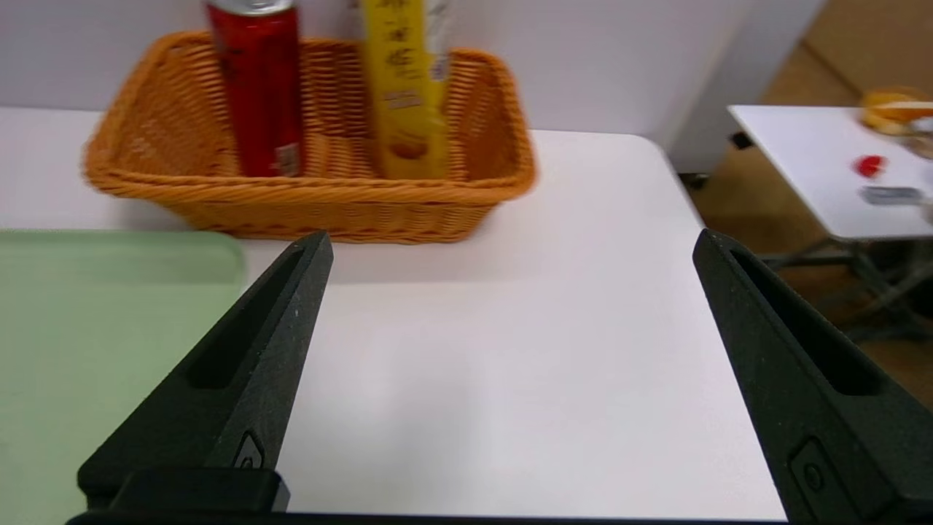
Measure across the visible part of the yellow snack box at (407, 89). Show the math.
Real span ~ 5.9 cm
Edge pixels: (370, 89), (446, 89)
Span in the image = 446 - 370 = 76 px
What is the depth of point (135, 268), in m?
0.355
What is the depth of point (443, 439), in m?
0.308
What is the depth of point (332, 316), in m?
0.358
